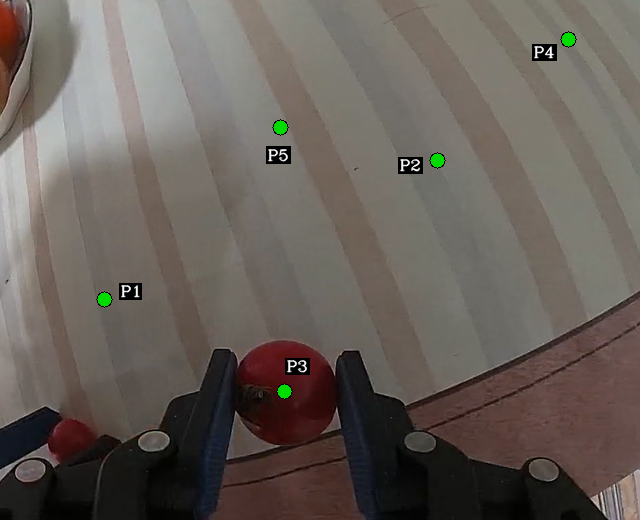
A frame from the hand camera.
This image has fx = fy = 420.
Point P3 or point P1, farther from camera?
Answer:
point P1
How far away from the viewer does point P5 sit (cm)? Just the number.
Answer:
17.6
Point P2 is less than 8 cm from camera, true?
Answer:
No
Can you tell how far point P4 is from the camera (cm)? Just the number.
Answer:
15.2
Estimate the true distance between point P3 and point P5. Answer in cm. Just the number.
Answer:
11.6
